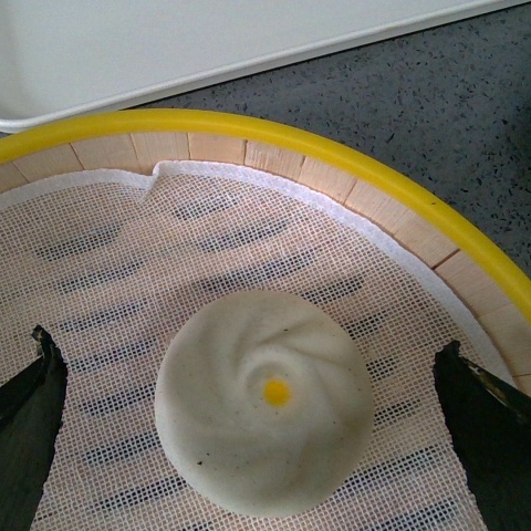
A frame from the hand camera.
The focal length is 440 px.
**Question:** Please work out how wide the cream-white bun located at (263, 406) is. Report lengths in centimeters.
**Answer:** 5.2cm

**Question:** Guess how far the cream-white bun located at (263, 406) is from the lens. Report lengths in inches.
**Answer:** Around 3.9in.

